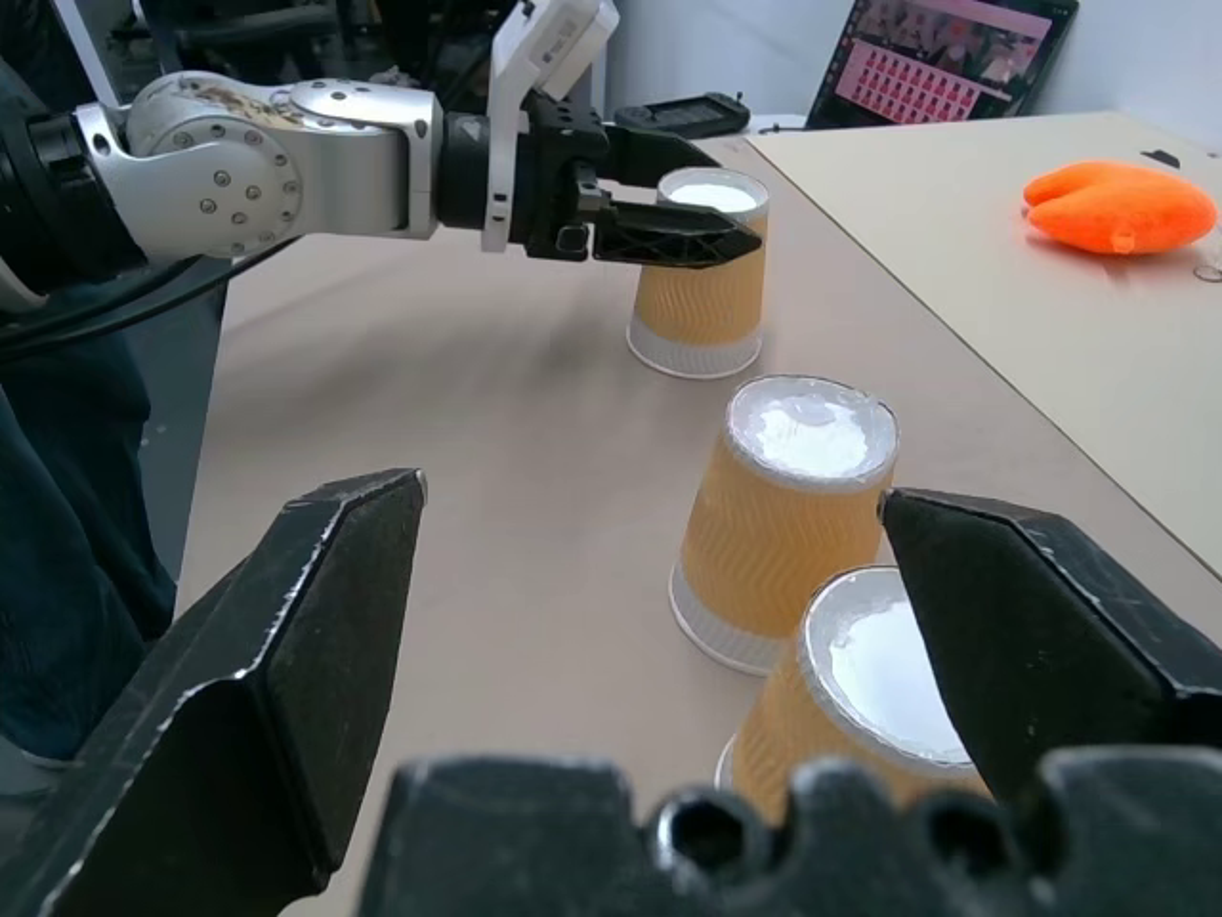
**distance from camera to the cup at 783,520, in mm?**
223 millimeters

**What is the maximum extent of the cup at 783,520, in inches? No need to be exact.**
4 inches

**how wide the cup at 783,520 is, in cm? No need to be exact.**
6 centimeters

